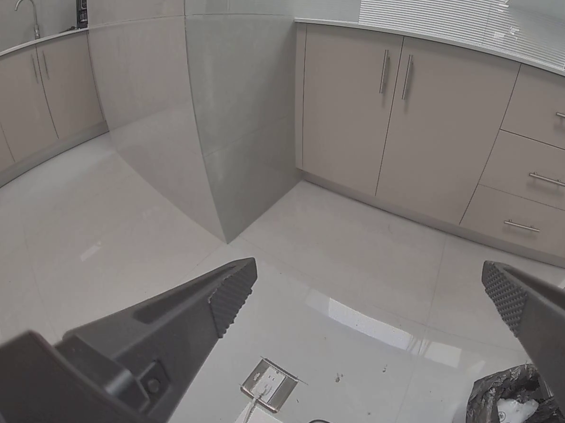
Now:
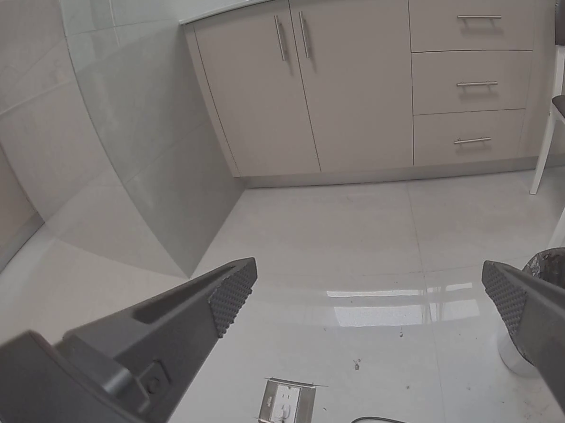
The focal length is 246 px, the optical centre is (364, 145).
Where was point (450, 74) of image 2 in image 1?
[527, 161]
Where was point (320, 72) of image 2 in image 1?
[409, 114]
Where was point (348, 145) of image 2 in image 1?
[409, 185]
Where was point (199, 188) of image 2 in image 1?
[264, 171]
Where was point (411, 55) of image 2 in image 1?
[498, 132]
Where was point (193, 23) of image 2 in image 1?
[307, 24]
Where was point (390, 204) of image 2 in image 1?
[424, 250]
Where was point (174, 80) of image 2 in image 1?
[275, 73]
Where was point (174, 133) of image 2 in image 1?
[260, 120]
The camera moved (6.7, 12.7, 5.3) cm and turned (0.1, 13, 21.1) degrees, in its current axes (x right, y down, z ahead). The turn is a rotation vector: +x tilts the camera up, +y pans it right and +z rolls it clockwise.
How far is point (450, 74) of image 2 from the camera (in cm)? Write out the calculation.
Same point in image 1: (527, 161)
Lens distortion: too large to triangulate
Estimated depth ≈ 79.5 cm
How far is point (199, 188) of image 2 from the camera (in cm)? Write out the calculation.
Same point in image 1: (264, 171)
Lens distortion: too large to triangulate
Estimated depth ≈ 79.3 cm
